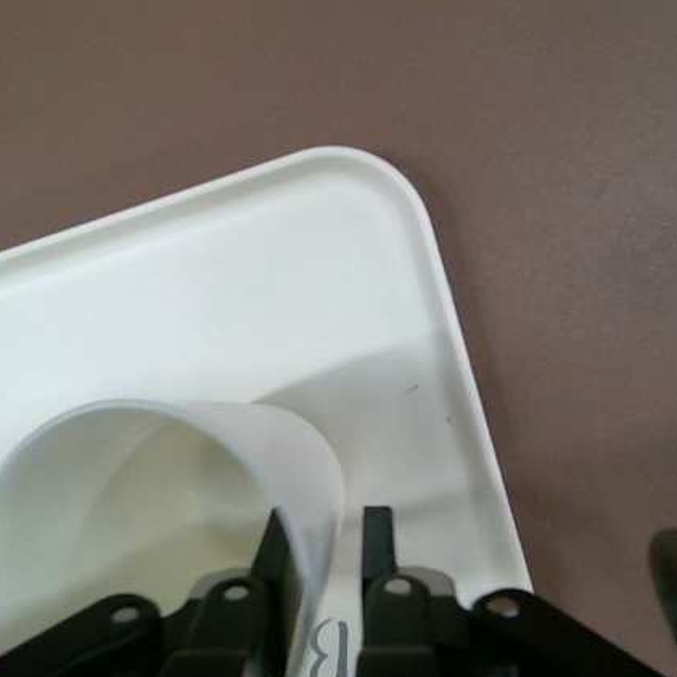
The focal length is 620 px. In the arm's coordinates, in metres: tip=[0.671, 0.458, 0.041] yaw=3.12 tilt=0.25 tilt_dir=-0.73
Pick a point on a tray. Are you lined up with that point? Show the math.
Tray: at (282, 285)
Where the gripper would land: (329, 539)
Error right in the image ≈ -0.024 m
Error up in the image ≈ 0.071 m
Image right, in the arm's axes = (cos(yaw), sin(yaw)) = (cos(3.12), sin(3.12)) = (-1.000, 0.022)
Image up, in the arm's axes = (-sin(yaw), cos(yaw)) = (-0.022, -1.000)
Move = error right × image right + error up × image up = -0.024 × (-1.000, 0.022) + 0.071 × (-0.022, -1.000) = (0.022, -0.072) m
Target = tip + move = (0.671, 0.458) + (0.022, -0.072) = (0.693, 0.386) m
Distance to move = √(0.022² + (-0.072)²) = 0.075 m
Lined up (within 0.02 m)? 0.075 ≥ 0.02, so no
